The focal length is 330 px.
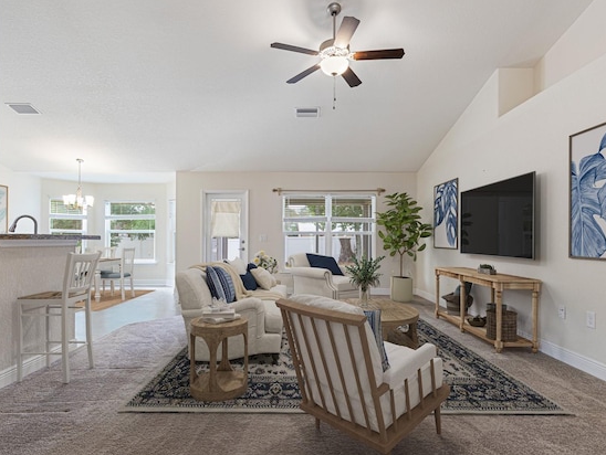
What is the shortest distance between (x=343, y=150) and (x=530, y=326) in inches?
150

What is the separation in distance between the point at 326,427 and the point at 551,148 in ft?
10.7

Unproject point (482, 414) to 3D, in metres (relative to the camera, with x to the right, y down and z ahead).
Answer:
(1.14, 1.19, 2.07)

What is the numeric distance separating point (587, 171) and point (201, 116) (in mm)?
4561

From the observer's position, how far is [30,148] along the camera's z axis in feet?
18.3

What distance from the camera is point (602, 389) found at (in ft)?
8.01

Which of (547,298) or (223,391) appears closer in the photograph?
(223,391)

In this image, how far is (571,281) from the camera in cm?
297

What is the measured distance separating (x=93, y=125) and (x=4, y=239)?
3.15 meters

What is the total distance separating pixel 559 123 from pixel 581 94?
28 centimetres

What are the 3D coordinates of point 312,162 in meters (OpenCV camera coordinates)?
(0.17, -1.22, 6.26)

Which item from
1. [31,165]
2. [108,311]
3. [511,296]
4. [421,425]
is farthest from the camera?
[31,165]

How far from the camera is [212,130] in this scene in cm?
525

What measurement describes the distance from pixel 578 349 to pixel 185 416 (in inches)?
128

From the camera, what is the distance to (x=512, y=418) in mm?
2035

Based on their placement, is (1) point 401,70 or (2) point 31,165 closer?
(1) point 401,70

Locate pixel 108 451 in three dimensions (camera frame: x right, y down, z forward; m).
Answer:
(-1.03, 1.18, 1.67)

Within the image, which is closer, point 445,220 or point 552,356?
point 552,356

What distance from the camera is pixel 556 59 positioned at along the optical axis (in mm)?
3710

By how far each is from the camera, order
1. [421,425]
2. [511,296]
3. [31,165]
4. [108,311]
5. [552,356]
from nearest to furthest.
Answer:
[421,425] < [552,356] < [511,296] < [108,311] < [31,165]

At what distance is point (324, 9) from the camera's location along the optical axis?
324 cm

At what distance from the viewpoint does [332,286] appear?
457 centimetres

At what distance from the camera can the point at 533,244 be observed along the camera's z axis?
3.33 meters
